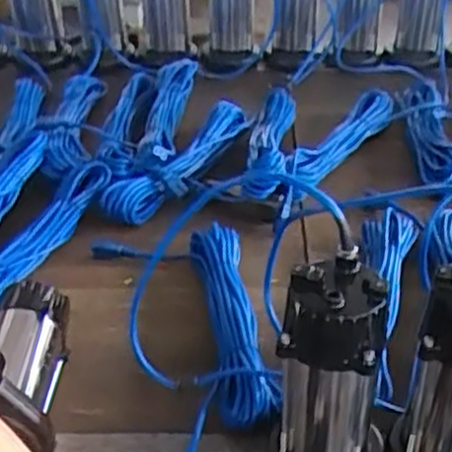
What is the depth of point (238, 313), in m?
0.908
